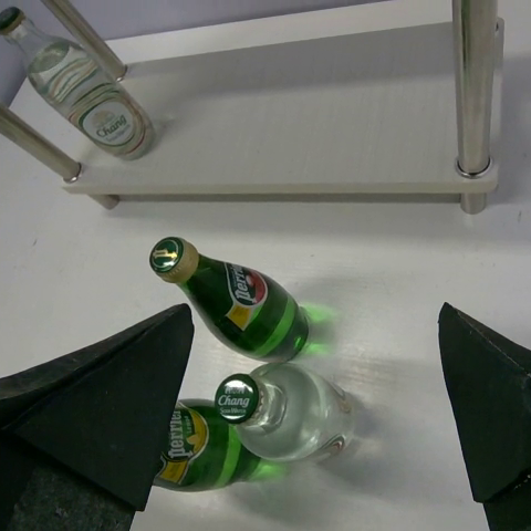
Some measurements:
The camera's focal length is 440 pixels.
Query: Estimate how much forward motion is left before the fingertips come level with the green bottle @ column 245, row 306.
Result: 3.9 inches.
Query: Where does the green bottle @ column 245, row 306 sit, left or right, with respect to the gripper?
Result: Left.
